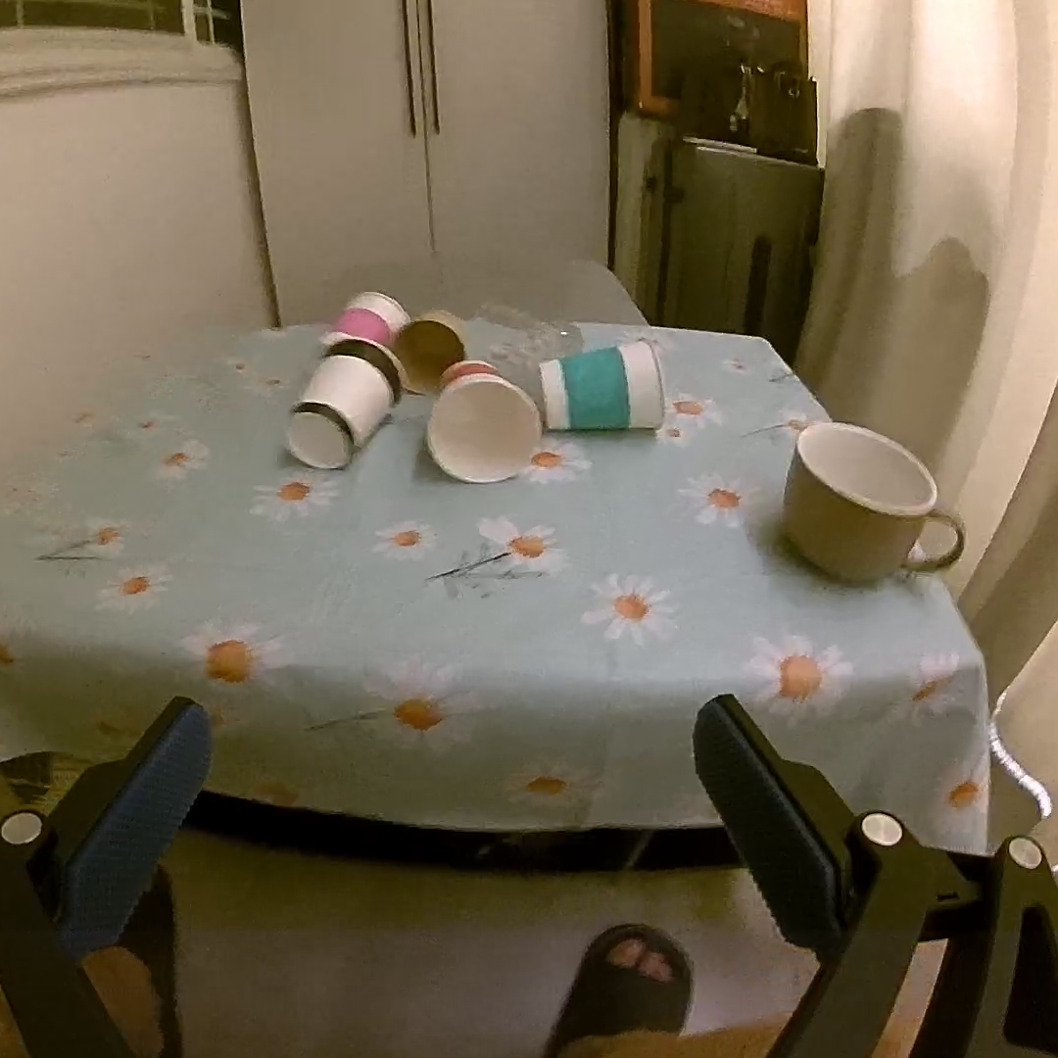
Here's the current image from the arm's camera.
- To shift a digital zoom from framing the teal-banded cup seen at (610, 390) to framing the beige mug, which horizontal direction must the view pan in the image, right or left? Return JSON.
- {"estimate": "right"}
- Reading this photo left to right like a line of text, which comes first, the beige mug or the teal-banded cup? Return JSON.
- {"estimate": "the teal-banded cup"}
